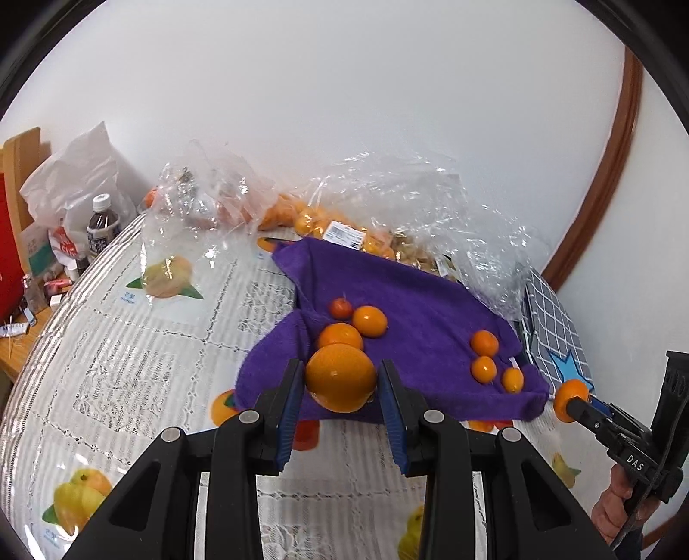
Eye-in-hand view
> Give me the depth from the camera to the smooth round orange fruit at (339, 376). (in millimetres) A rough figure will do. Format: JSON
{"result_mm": 109}
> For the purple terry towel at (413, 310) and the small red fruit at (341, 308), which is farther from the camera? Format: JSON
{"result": "purple terry towel"}
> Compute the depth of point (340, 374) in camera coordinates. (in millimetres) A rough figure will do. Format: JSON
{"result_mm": 109}
